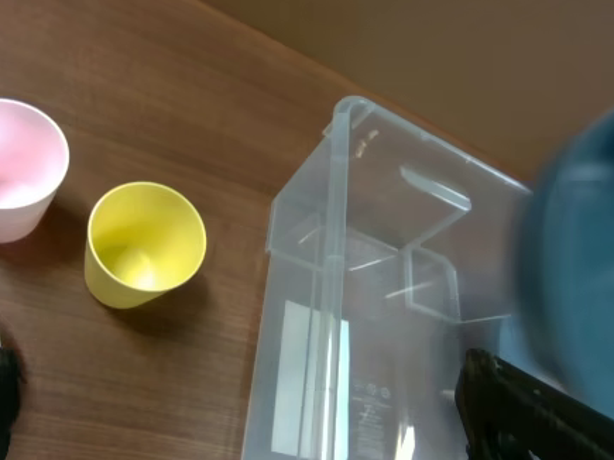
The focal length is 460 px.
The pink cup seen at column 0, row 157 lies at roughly 0.326 m from the camera.
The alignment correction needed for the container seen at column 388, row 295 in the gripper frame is 0.151 m right and 0.214 m down.
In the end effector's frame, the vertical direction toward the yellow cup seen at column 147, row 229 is down.
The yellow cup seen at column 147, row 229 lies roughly 0.262 m from the fingertips.
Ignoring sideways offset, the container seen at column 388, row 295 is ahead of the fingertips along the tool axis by 0.314 m.
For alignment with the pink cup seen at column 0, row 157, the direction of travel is left.
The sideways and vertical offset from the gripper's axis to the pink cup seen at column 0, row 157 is 0.172 m left and 0.038 m down.
